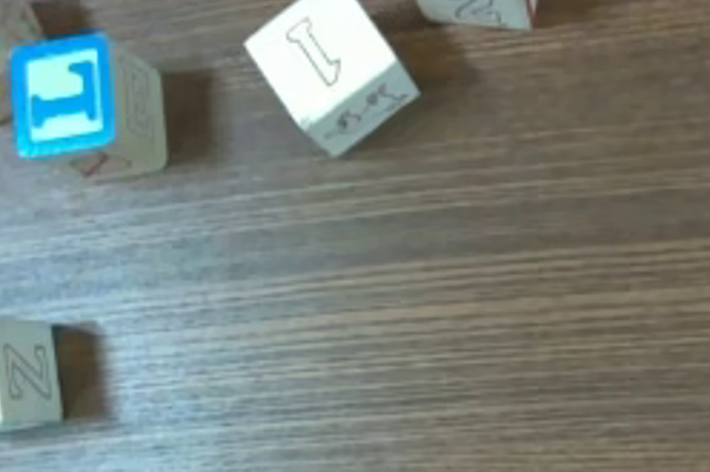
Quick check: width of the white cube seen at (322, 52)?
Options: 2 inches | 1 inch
1 inch
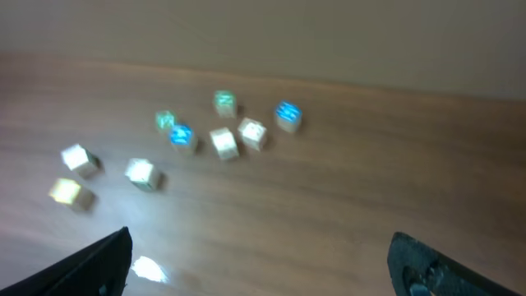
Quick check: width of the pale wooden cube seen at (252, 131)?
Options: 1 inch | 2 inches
2 inches
